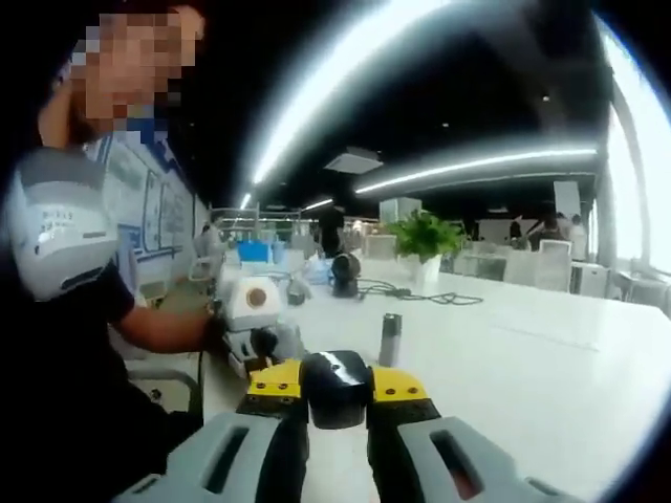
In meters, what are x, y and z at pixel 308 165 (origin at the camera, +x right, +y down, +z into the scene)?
(-0.786, -1.979, 4.387)

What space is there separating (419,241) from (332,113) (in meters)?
2.606

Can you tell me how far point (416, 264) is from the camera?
0.985 meters

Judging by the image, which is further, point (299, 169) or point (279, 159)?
point (299, 169)

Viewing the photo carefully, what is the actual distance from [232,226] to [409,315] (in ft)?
18.258

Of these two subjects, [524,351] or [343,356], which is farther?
[524,351]

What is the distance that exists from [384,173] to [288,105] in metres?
2.834

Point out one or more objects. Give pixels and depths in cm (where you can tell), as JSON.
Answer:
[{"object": "dark glossy cap", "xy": [336, 386], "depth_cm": 8.3}, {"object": "cosmetic bottle", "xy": [390, 340], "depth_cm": 30.3}, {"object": "white table", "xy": [524, 388]}, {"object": "white counter", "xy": [503, 356], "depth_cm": 28.7}]

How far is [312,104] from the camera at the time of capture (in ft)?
7.705

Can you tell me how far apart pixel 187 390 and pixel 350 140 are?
151.38 inches

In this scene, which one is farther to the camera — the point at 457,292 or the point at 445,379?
the point at 457,292

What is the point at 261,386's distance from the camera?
77 mm

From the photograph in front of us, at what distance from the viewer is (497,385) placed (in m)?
0.219

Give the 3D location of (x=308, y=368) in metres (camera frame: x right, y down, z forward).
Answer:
(-0.017, 0.051, 0.093)

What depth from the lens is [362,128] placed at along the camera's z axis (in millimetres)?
2985

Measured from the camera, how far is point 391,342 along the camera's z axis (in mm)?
302

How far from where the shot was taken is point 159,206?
2404mm

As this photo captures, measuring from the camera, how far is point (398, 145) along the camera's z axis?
3432 millimetres
